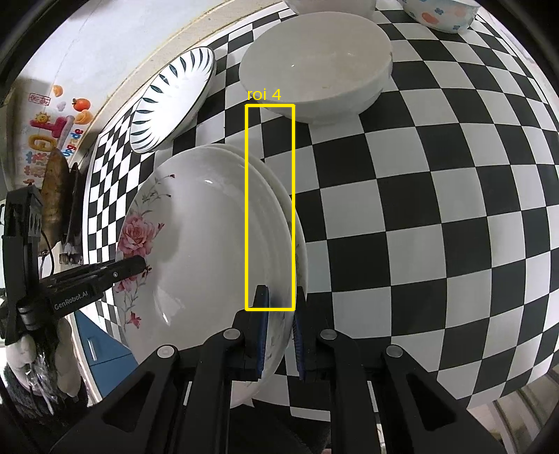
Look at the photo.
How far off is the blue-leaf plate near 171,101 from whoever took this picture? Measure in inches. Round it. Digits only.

10

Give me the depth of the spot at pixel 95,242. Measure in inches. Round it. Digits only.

15

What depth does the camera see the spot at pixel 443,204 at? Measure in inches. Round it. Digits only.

5

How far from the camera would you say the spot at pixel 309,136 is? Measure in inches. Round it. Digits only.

7

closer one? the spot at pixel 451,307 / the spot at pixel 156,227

spot at pixel 451,307

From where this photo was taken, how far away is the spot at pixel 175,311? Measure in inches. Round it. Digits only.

7

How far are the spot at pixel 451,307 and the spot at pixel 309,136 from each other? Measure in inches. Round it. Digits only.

7

